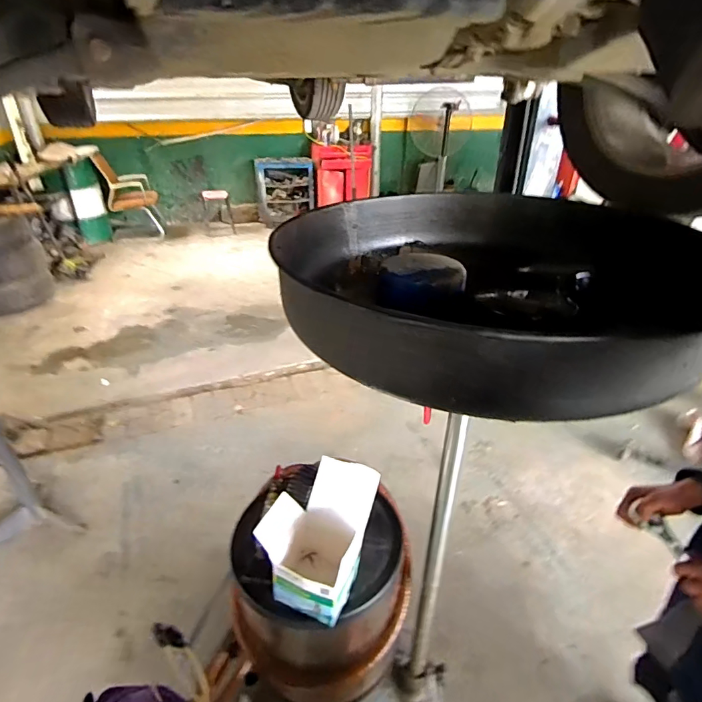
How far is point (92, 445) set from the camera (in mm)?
2527

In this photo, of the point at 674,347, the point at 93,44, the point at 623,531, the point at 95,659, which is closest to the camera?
the point at 674,347

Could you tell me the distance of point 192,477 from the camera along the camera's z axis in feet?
7.252

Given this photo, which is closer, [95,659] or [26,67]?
[26,67]

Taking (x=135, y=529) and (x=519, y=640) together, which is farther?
(x=135, y=529)

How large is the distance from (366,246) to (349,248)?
27 millimetres

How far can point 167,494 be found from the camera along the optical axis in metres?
2.109

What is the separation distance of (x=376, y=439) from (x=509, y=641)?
3.362 ft

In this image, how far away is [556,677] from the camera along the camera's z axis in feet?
4.802

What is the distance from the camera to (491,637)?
1666mm

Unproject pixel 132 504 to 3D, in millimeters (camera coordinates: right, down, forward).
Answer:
(-1010, 709, 2064)

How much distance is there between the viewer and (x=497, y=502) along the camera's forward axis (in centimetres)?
206.9

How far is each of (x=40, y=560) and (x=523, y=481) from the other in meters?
2.190

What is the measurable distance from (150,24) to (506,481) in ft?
7.550

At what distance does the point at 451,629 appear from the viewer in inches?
71.07

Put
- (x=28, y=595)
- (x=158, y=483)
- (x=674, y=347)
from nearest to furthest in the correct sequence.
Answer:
(x=674, y=347) < (x=28, y=595) < (x=158, y=483)

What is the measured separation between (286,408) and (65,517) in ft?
3.777

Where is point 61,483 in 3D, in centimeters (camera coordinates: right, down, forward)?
(-138.6, 63.6, 214.1)

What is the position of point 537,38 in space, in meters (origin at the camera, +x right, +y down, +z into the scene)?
(0.197, -0.330, 0.472)

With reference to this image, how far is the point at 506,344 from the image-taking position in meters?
0.240

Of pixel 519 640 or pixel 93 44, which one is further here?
pixel 519 640

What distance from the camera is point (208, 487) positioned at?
2130mm

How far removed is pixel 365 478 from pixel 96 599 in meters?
1.694
